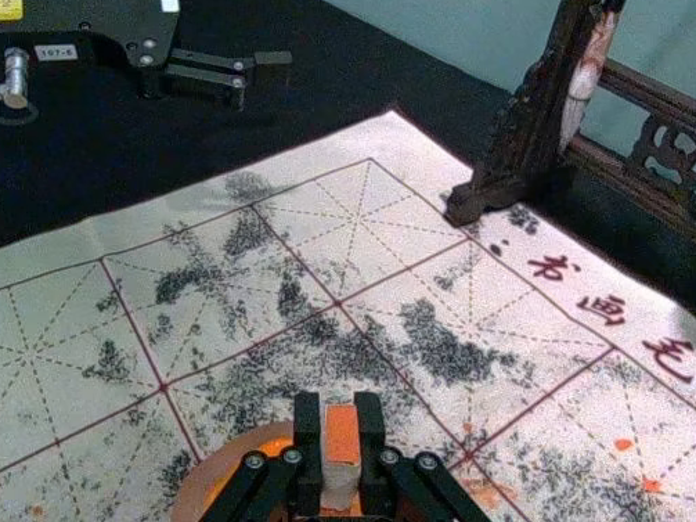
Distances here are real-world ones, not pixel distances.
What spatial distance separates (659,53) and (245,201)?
28.9 centimetres

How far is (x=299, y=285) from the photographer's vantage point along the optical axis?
0.30 m

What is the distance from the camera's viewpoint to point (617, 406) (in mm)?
257

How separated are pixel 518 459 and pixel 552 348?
0.07m

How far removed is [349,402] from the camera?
0.26m

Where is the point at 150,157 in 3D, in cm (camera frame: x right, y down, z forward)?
(-14.3, -7.5, 38.1)

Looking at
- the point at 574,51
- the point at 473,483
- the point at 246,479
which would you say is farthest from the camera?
the point at 574,51

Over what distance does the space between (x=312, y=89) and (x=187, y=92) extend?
0.23 metres

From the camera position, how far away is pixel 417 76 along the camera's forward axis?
1.587 ft

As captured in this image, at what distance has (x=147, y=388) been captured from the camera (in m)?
0.25

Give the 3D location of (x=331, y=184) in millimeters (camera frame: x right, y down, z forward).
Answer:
(-12, -52, 368)

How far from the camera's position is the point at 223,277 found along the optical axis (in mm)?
305

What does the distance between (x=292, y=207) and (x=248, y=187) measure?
37mm

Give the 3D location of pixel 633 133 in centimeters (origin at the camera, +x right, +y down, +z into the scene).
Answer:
(19.8, -8.9, 38.9)

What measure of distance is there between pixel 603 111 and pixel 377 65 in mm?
200

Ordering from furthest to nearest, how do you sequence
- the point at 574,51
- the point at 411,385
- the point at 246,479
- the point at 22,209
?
1. the point at 22,209
2. the point at 574,51
3. the point at 411,385
4. the point at 246,479

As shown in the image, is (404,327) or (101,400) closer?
(101,400)

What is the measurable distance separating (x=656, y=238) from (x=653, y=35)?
0.14 m

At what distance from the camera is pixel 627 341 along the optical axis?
0.930ft

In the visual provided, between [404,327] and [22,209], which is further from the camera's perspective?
[22,209]

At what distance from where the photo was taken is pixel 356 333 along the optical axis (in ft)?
0.93

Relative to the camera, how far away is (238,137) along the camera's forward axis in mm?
405
